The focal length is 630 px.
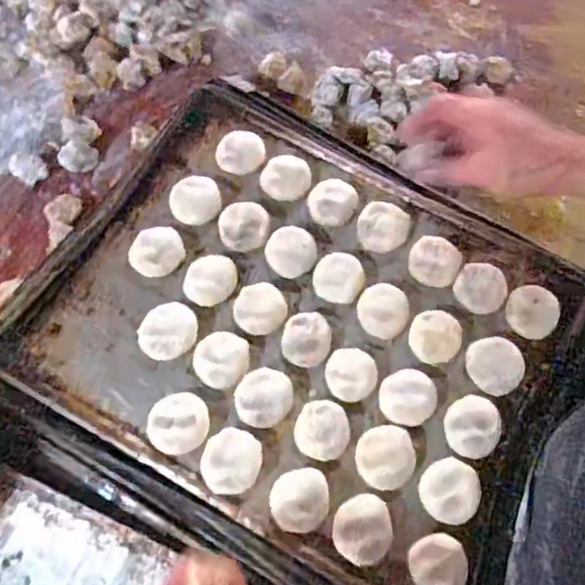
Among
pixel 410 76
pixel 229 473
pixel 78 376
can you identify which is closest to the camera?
pixel 229 473

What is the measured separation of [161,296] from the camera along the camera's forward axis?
1.954 feet

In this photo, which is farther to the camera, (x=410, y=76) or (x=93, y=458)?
(x=410, y=76)

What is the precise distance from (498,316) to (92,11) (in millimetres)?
574

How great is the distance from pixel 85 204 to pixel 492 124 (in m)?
0.438

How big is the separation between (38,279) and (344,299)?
0.940ft

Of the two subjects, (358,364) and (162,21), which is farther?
(162,21)

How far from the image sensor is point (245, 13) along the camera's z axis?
0.758 m

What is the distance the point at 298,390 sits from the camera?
0.546 meters

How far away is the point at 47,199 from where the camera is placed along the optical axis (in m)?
0.704

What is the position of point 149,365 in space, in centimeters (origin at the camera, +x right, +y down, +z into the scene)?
(-12.0, 6.0, 57.3)

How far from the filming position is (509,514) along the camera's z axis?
0.470 meters

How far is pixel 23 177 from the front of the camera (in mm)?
710

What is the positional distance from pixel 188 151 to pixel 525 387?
0.393 metres

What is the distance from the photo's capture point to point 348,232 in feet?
1.932

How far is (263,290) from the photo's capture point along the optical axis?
57.6 cm

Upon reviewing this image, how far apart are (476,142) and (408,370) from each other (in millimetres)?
207

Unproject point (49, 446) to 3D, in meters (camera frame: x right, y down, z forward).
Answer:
(-0.214, 0.135, 0.615)

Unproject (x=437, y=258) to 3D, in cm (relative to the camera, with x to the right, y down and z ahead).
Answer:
(13.7, -3.3, 56.7)

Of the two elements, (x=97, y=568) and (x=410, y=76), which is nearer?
(x=97, y=568)

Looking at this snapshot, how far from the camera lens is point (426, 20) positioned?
73.0cm

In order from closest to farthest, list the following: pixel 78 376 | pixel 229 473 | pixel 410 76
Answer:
pixel 229 473 → pixel 78 376 → pixel 410 76

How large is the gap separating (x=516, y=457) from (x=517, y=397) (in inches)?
2.03
